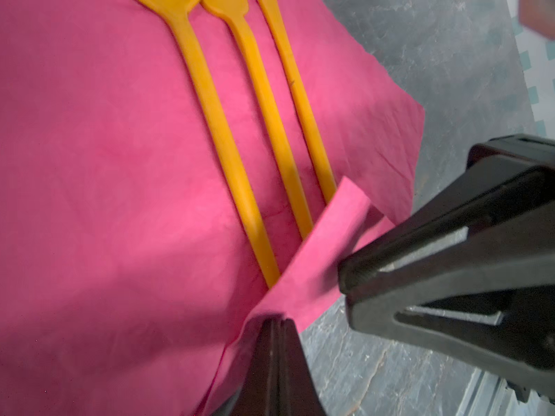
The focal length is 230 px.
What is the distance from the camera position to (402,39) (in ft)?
0.606

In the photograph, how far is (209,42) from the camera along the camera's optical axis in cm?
9.5

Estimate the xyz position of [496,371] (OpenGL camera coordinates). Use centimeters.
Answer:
(7.6, -5.3, -8.2)

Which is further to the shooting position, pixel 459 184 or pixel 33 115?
pixel 459 184

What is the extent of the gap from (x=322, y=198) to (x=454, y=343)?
2.93 inches

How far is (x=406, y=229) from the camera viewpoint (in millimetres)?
90

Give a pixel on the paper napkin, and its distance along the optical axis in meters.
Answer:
(66, 162), 0.071 meters

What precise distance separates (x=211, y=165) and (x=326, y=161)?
6.0 centimetres

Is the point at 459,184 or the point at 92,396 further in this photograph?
the point at 459,184

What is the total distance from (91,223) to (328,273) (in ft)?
0.293

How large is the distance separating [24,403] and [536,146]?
7.59 inches

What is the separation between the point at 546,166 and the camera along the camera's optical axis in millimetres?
80

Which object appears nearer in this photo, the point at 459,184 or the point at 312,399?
the point at 312,399

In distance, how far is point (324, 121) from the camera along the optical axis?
0.420 ft

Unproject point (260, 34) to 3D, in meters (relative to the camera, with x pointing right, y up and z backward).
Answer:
(-0.008, 0.079, -0.110)

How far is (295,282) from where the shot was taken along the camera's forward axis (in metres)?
0.093

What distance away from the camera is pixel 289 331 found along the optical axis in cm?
8.4

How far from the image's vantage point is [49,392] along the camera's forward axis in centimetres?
6.6
